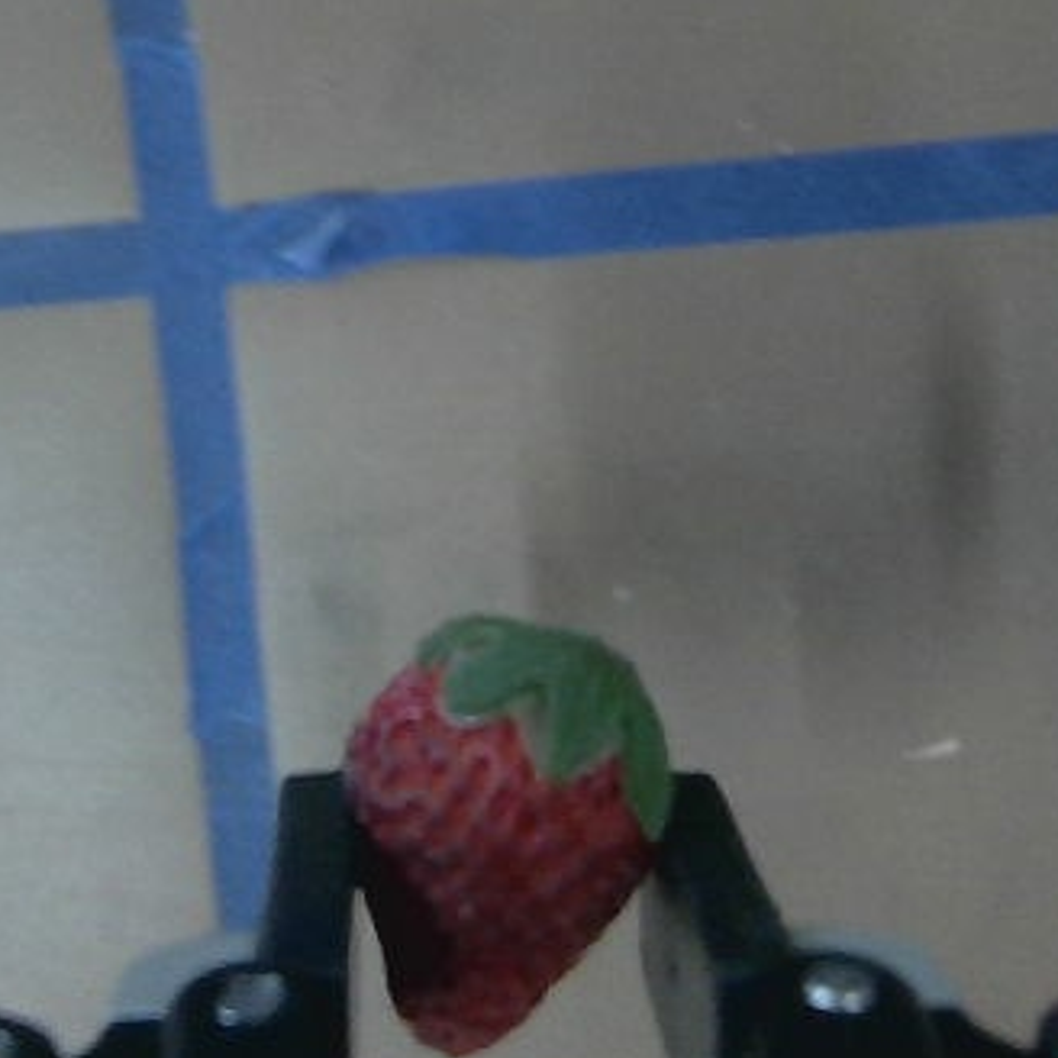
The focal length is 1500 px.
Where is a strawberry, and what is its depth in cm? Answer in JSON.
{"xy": [504, 769], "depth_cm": 13.6}
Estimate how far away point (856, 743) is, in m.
0.19
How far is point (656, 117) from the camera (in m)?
0.18
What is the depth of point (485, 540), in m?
0.19
